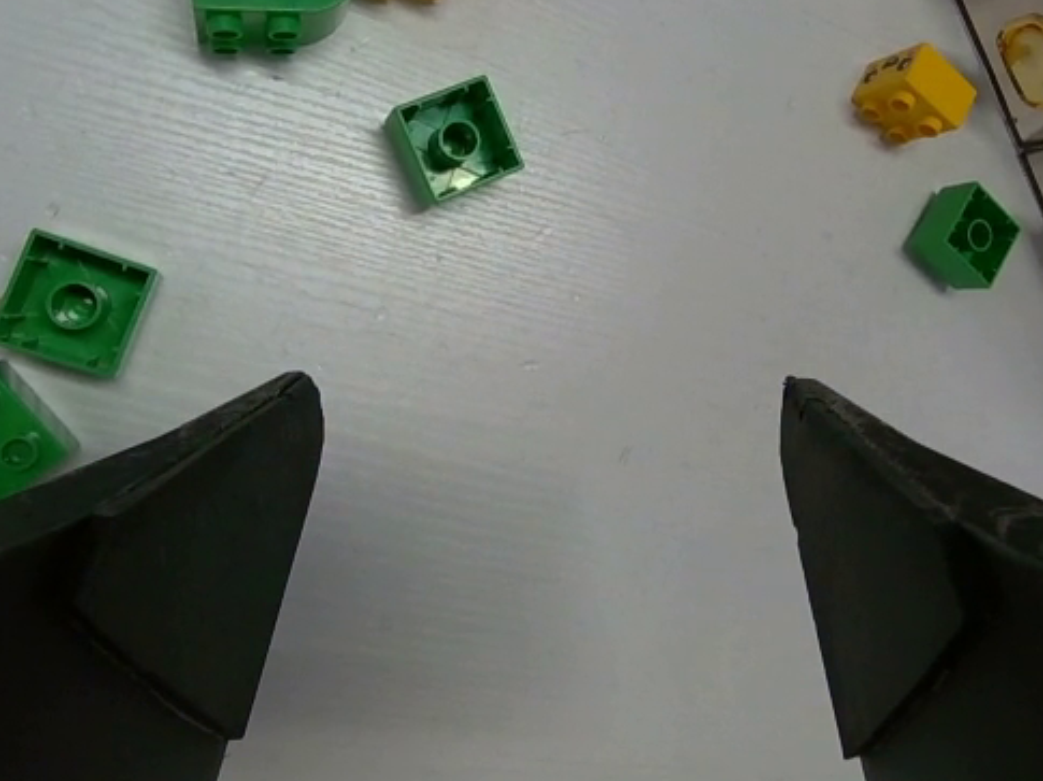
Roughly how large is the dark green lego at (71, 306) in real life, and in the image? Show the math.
True size ≈ 3.2 cm
Opposite edges: (52, 362), (91, 251)
Size in pixels = √((91 − 52)² + (362 − 251)²) = 118 px
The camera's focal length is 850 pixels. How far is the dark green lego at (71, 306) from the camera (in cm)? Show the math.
Depth = focal length × true size / size in pixels = 850 × 3.2 / 118 = 23.1 cm
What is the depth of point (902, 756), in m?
0.093
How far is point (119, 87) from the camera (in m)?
0.247
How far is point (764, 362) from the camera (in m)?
0.328
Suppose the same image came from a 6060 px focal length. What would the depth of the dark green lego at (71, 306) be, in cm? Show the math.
Depth = focal length × true size / size in pixels = 6060 × 3.2 / 118 = 164.3 cm
